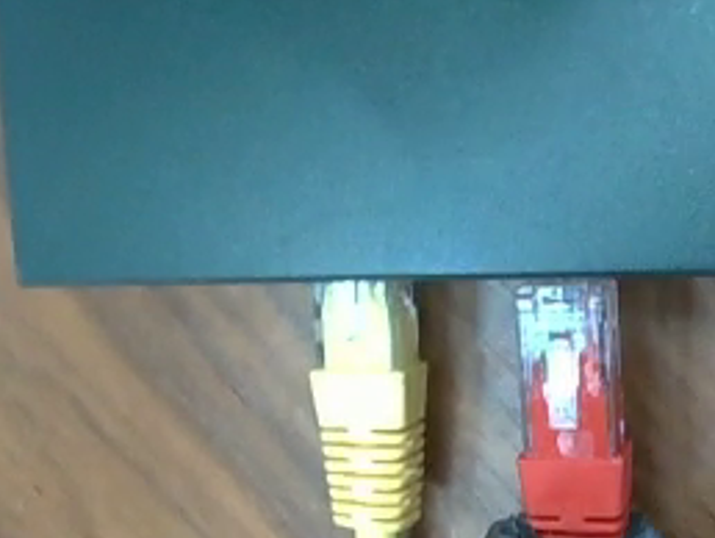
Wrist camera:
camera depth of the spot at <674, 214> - 11.6 centimeters
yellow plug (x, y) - <369, 411>
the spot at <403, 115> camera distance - 13.0 centimeters
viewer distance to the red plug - 12.7 centimeters
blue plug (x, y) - No blue plug in this image
